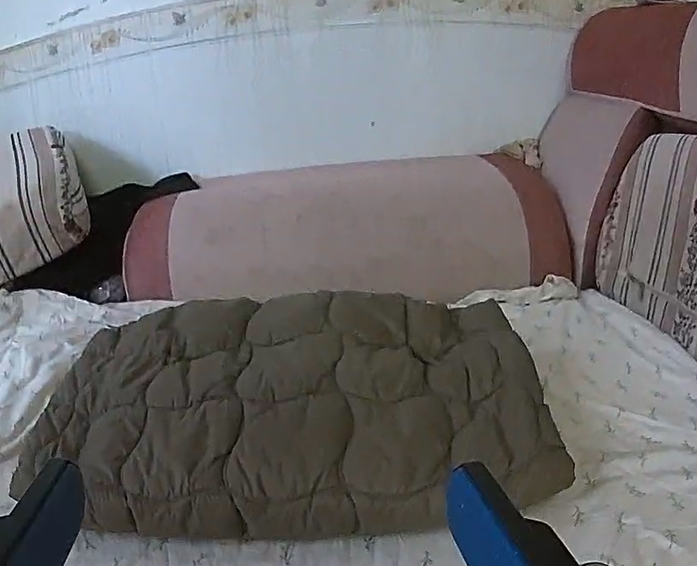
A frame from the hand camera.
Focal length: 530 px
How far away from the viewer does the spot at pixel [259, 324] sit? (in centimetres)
The depth is 58.4 centimetres.

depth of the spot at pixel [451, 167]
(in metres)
The spot at pixel [451, 167] sits about 1.004 metres away.

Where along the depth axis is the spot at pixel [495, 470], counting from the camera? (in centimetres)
About 41.9 centimetres from the camera.

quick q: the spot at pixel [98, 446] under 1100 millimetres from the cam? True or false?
true

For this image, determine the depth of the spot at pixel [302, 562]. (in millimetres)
405 millimetres from the camera.

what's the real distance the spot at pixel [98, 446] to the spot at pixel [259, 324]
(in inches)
The distance is about 8.9 inches.

